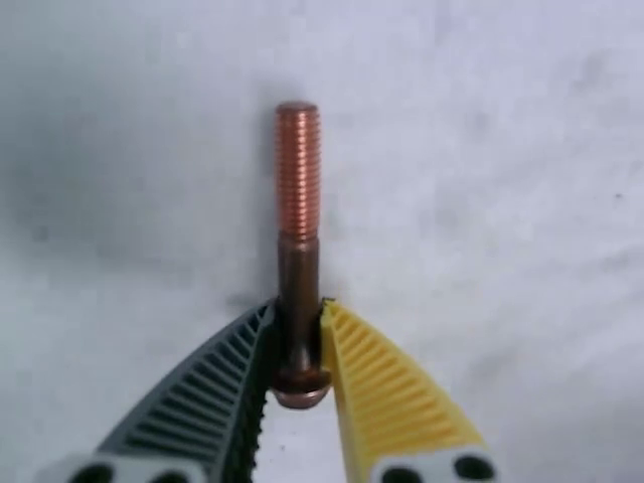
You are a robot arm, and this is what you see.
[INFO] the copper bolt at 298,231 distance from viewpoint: 11 cm
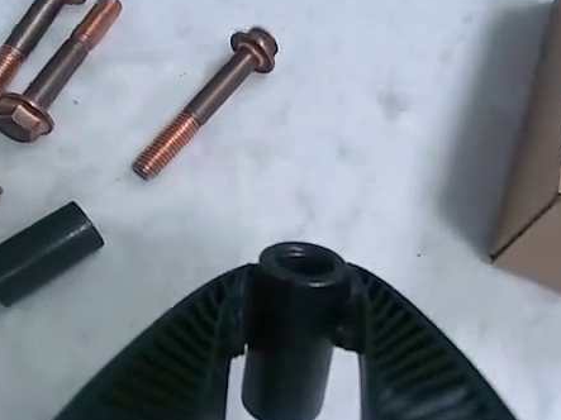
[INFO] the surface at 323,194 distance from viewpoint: 21 cm
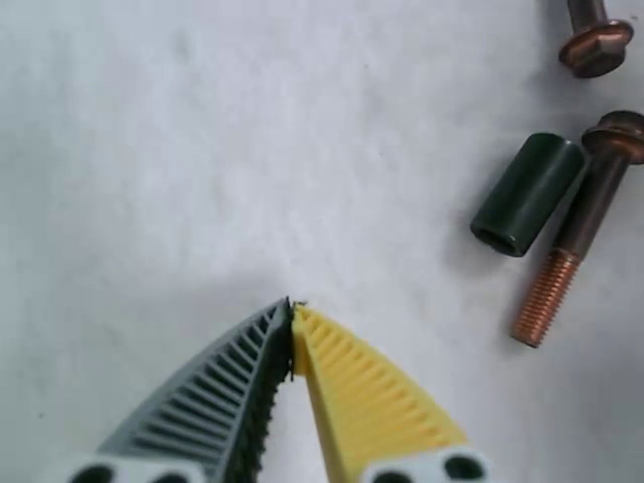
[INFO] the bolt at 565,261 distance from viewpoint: 13 cm
